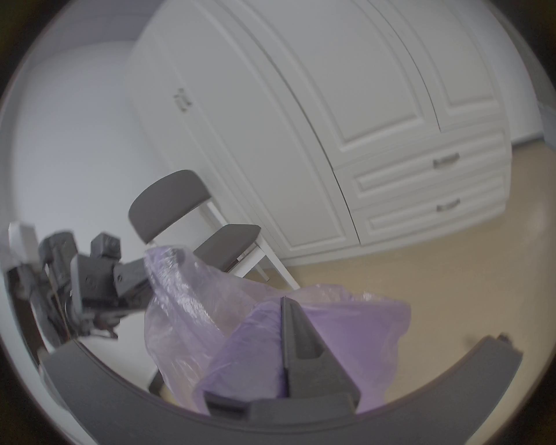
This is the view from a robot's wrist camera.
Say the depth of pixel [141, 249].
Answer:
approximately 26.8 inches
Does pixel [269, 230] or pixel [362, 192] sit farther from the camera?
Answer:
pixel [269, 230]
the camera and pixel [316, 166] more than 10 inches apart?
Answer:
yes
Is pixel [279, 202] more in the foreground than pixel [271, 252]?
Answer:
no
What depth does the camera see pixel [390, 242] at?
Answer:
approximately 22.3 inches
